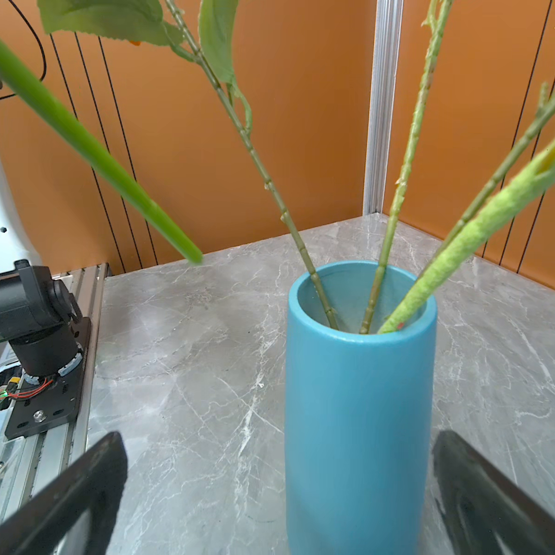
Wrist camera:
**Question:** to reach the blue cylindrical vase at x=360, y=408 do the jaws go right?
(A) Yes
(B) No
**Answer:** A

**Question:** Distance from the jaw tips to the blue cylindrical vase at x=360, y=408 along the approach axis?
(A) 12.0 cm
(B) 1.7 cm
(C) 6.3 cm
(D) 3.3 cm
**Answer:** D

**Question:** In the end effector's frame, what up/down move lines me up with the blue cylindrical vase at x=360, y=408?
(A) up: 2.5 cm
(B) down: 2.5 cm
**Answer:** B

